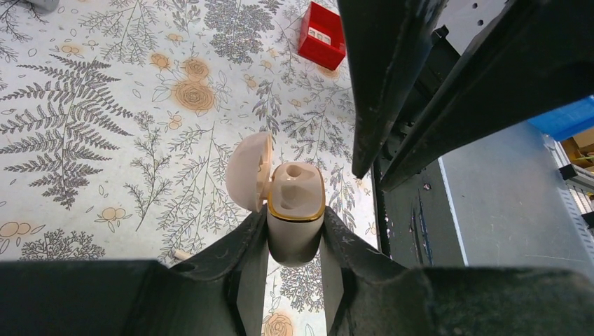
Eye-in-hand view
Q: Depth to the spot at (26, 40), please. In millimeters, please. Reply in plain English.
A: The distance from the camera to the spot at (26, 40) is 279 millimeters.
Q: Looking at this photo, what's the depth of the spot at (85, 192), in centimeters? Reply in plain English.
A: Relative to the camera, the spot at (85, 192) sits at a depth of 24.2 centimeters.
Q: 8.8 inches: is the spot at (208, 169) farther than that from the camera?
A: yes
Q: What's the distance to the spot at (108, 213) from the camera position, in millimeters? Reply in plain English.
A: Seen from the camera, the spot at (108, 213) lies at a depth of 242 millimeters.
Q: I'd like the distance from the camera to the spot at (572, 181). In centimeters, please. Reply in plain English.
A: The depth of the spot at (572, 181) is 64.6 centimeters.
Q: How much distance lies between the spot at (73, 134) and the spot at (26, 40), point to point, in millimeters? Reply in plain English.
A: distance from the spot at (73, 134) to the spot at (26, 40) is roughly 109 millimeters
